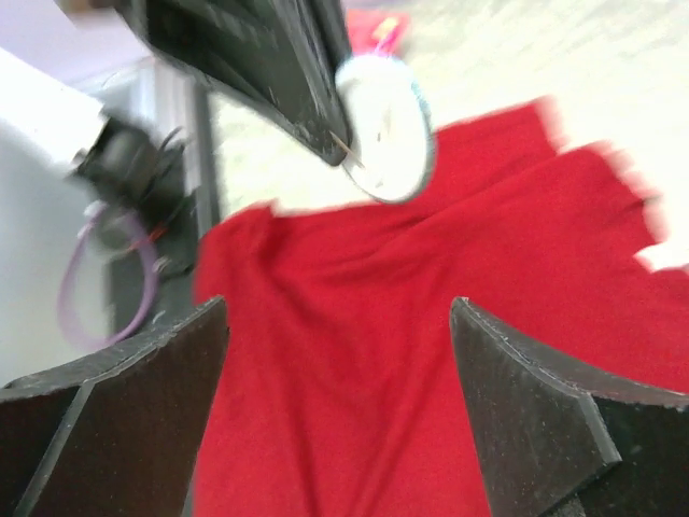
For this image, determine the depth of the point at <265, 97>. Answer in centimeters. 14.5 centimeters
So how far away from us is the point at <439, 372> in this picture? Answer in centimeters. 42.2 centimeters
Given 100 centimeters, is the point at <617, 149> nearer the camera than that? yes
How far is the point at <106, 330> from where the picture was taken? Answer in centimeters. 50.0 centimeters
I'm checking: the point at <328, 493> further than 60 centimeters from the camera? no
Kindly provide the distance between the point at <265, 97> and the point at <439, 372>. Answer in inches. 13.6 inches
